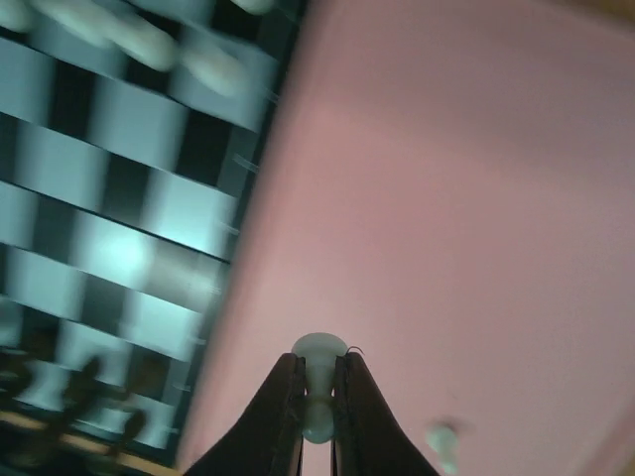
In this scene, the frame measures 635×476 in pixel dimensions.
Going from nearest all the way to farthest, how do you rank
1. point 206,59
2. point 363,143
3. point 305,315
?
point 206,59
point 363,143
point 305,315

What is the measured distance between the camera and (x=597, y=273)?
0.607 ft

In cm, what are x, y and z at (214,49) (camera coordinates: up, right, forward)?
(7.7, -4.2, 15.7)

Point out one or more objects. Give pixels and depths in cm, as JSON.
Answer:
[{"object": "pink tray", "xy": [476, 198], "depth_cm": 18.0}, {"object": "white pawn", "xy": [319, 349], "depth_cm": 10.1}]

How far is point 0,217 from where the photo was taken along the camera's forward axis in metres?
0.189

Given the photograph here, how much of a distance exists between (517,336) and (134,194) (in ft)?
0.661

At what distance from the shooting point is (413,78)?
0.550 feet

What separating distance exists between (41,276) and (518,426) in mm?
268

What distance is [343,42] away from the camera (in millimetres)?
165

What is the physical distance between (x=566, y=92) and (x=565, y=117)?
1.0cm

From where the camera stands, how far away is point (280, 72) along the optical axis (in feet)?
0.526

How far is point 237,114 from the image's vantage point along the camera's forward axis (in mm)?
166

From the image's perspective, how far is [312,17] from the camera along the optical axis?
0.156 metres

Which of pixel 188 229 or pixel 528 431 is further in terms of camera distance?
pixel 528 431

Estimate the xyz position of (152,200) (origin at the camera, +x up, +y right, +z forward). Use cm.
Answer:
(1.7, -7.7, 18.0)

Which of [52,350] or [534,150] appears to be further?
[52,350]

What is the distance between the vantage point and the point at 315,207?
0.188 metres

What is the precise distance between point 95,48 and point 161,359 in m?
0.152
